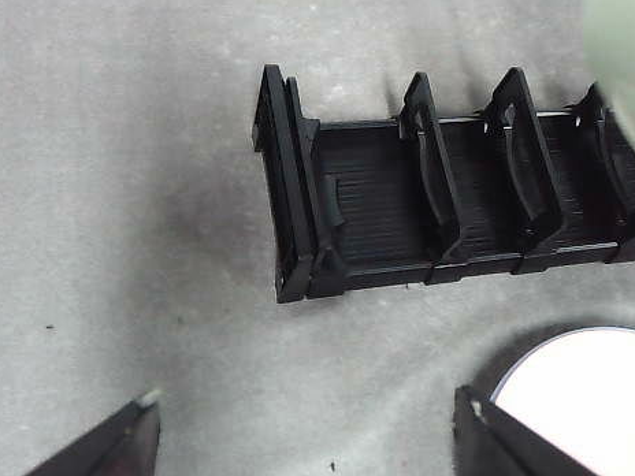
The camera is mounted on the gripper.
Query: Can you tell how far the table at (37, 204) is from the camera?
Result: Maybe 38.5 cm.
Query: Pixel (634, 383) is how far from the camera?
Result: 40.9 cm, roughly.
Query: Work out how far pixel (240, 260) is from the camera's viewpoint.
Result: Somewhere near 39.5 cm.
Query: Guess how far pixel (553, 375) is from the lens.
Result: I'd estimate 39.1 cm.
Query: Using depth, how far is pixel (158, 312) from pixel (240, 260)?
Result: Close to 6.0 cm.
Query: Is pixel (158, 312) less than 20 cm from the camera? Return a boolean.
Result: false
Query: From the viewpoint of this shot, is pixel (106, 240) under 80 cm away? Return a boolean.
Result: true
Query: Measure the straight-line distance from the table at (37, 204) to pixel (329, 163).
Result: Somewhere around 18.7 cm.
